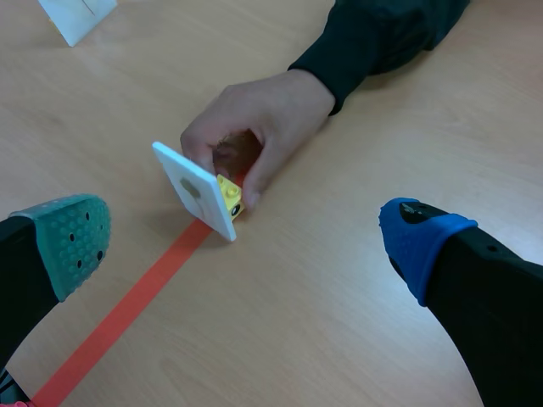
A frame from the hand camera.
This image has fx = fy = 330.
the little yellow block at (230, 195) depth (from camera) ... 28 centimetres.
distance from the little yellow block at (230, 195) to the small white leaf card at (196, 191) ... 4 centimetres.
distance from camera to the small white leaf card at (196, 191) ... 24 centimetres.
depth to the surface at (414, 309) ... 26 centimetres.
distance from camera to the surface at (404, 153) ... 32 centimetres.
the surface at (249, 202) depth ... 28 centimetres.
